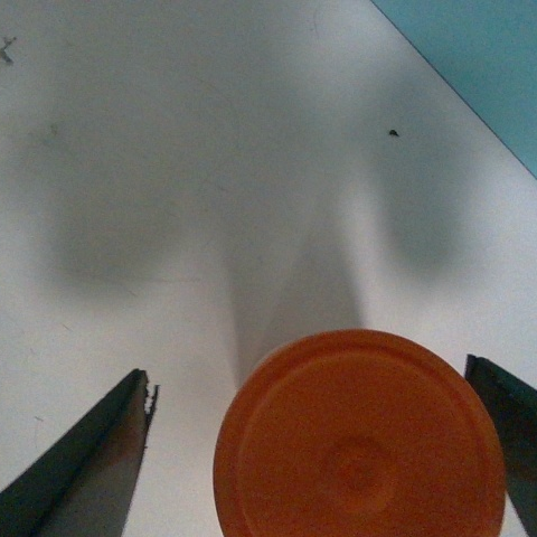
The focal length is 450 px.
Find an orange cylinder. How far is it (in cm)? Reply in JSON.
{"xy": [358, 449], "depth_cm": 6.9}
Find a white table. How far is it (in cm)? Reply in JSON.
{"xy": [119, 168], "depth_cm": 15.7}
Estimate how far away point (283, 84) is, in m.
0.159
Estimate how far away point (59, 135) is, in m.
0.160
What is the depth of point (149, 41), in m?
0.165
